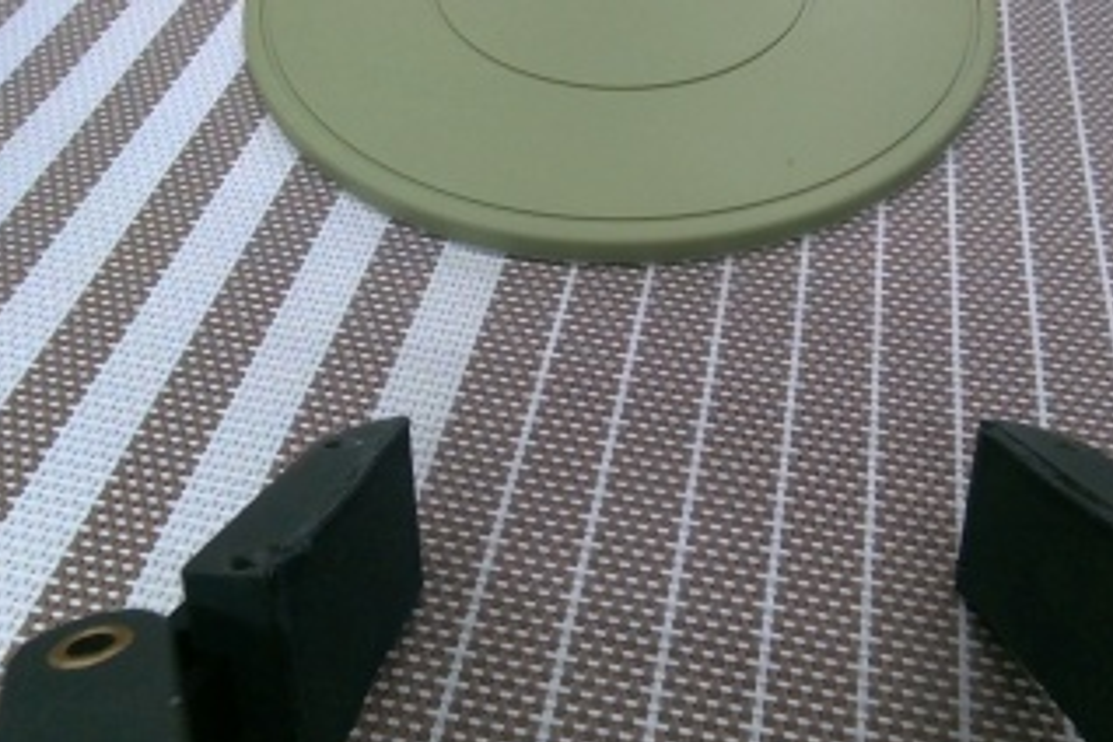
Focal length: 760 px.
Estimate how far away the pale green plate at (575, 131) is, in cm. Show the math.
Real span ~ 12.5 cm
Edge pixels: (285, 131), (957, 131)
Apparent span = 957 - 285 = 672 px
Depth = focal length * real span / apparent span = 760 * 12.5 / 672 = 14.1 cm
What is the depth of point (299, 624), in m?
0.063
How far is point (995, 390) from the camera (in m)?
0.118
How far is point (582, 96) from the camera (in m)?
0.144
